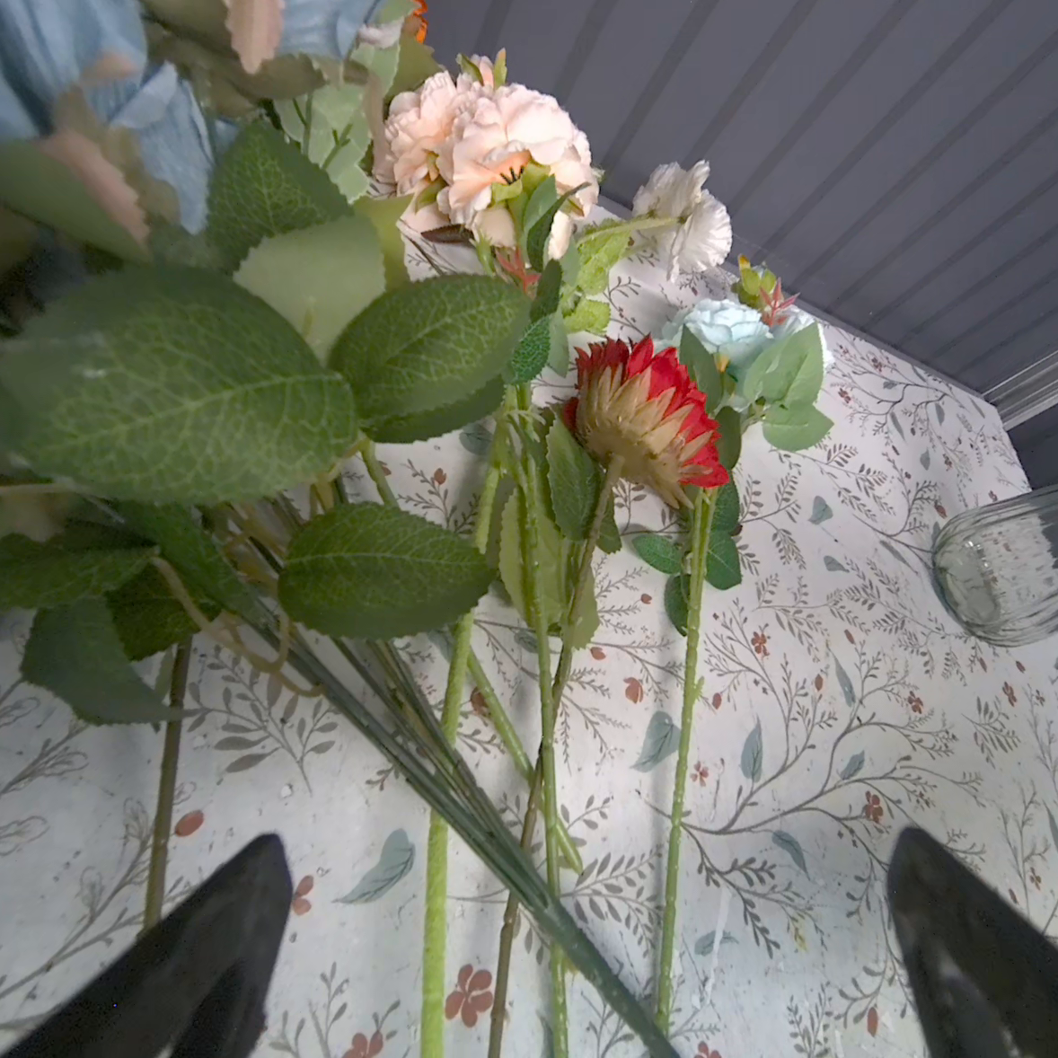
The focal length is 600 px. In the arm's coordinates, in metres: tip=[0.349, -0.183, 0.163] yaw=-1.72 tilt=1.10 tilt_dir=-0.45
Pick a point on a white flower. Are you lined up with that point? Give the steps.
White flower: pixel (672, 195)
Spot straight below the gripper: (357, 898)
Error right in the image ≈ 0.123 m
Error up in the image ≈ 0.381 m
Image right, in the arm's axes = (cos(yaw), sin(yaw)) = (cos(-1.72), sin(-1.72)) = (-0.149, -0.989)
Image up, in the arm's axes = (-sin(yaw), cos(yaw)) = (0.989, -0.149)
Move = error right · image right + error up · image up = 0.123 · (-0.149, -0.989) + 0.381 · (0.989, -0.149) = (0.358, -0.178) m
Target = tip + move = (0.349, -0.183) + (0.358, -0.178) = (0.707, -0.361) m
Length of the move = √(0.358² + (-0.178)²) = 0.400 m
Lined up (within 0.02 m)? 0.400 ≥ 0.02, so no
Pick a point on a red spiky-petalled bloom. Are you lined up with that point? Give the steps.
Red spiky-petalled bloom: pixel (636, 416)
Spot straight below the gripper: (357, 898)
Error right in the image ≈ 0.081 m
Error up in the image ≈ 0.183 m
Image right, in the arm's axes = (cos(yaw), sin(yaw)) = (cos(-1.72), sin(-1.72)) = (-0.149, -0.989)
Image up, in the arm's axes = (-sin(yaw), cos(yaw)) = (0.989, -0.149)
Move = error right · image right + error up · image up = 0.081 · (-0.149, -0.989) + 0.183 · (0.989, -0.149) = (0.169, -0.107) m
Target = tip + move = (0.349, -0.183) + (0.169, -0.107) = (0.518, -0.290) m
Length of the move = √(0.169² + (-0.107)²) = 0.200 m
Lined up (within 0.02 m)? 0.200 ≥ 0.02, so no
